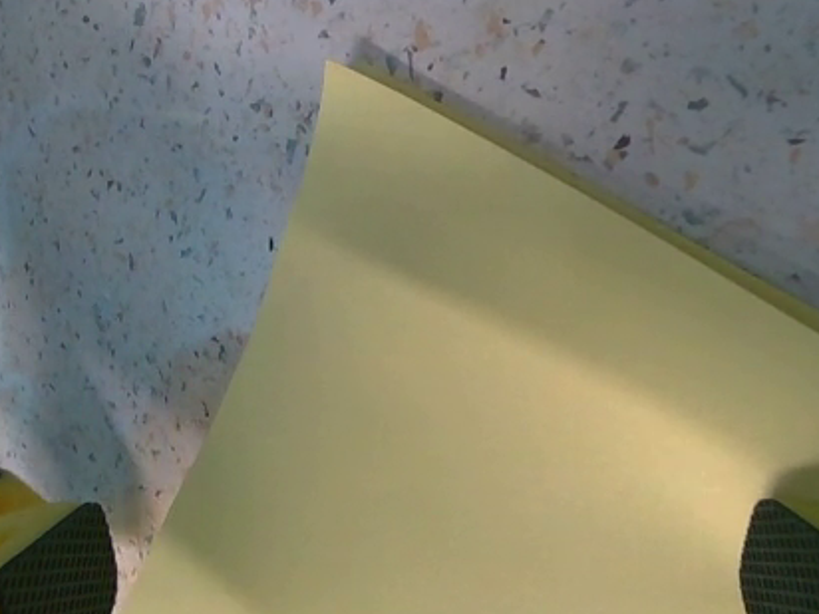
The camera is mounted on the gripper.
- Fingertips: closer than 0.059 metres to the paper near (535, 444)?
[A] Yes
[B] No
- A
